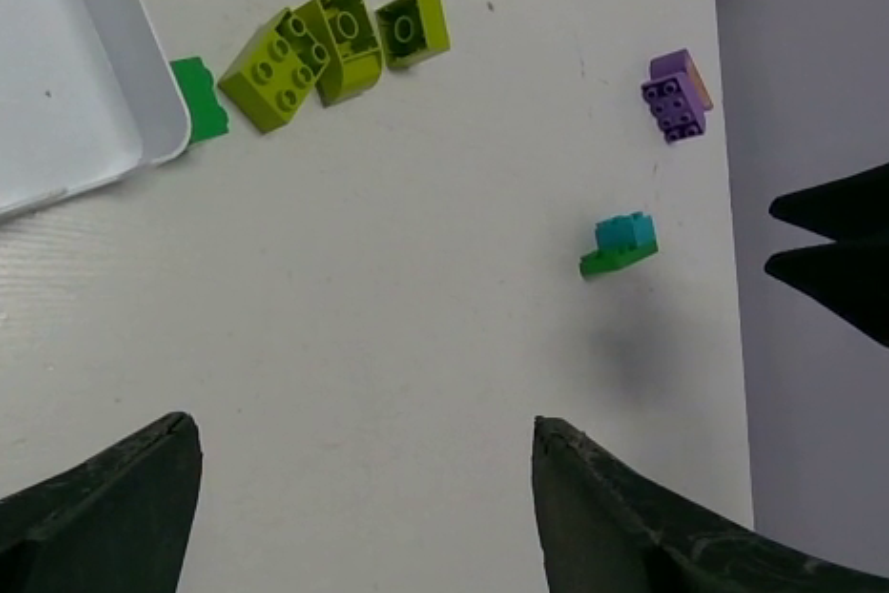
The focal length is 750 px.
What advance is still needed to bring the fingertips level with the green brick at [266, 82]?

21.9 cm

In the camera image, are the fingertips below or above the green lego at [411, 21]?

below

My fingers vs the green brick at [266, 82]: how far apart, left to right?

5.1 cm to the left

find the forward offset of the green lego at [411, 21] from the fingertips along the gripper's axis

30.6 cm

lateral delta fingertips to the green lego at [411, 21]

1.4 cm to the right

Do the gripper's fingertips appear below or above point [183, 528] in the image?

above

